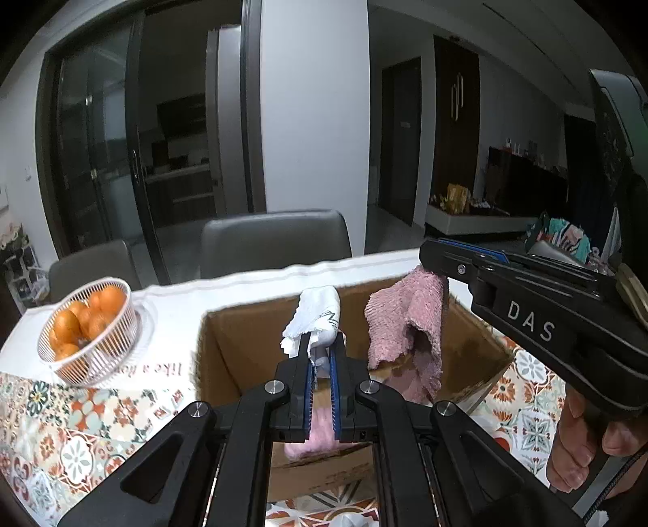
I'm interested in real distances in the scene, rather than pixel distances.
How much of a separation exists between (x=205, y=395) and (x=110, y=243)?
2.038 ft

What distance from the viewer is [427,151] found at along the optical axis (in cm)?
218.3

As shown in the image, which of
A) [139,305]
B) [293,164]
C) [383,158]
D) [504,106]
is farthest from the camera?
[383,158]

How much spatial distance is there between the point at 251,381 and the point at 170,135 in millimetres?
3495

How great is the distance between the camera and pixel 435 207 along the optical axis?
2212 mm

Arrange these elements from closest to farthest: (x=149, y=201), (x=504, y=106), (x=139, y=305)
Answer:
(x=139, y=305), (x=504, y=106), (x=149, y=201)

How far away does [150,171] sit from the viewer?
2.667m

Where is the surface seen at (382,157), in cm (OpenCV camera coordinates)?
(86.1, -165.5, 312.9)

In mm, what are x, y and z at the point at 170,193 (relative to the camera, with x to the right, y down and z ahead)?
(-1934, -1046, 2648)

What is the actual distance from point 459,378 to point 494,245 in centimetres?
277.5

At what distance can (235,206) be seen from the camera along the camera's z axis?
1.376m

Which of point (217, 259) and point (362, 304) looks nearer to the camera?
point (362, 304)

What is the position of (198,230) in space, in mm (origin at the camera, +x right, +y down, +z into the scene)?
(-1458, -533, 2678)

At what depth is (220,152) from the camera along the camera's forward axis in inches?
48.78

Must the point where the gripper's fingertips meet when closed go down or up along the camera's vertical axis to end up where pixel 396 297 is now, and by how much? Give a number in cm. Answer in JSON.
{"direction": "up", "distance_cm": 2.0}

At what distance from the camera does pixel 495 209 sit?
2.220 meters

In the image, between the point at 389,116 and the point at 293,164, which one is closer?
the point at 293,164

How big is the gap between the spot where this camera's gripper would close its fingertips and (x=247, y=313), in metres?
0.106

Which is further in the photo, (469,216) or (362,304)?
(469,216)

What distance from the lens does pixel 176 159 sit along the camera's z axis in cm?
272.4

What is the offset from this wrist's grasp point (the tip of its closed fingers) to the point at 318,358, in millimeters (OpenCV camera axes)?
(-1, 4, -17)

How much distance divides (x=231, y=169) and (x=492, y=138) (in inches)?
110.80

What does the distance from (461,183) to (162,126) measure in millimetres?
3745

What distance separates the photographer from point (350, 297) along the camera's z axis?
24.1 centimetres

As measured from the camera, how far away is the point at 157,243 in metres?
1.298

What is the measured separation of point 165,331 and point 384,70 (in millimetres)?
3666

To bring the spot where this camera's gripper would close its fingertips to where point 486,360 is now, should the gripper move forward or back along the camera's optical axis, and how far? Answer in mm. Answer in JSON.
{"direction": "forward", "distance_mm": 40}
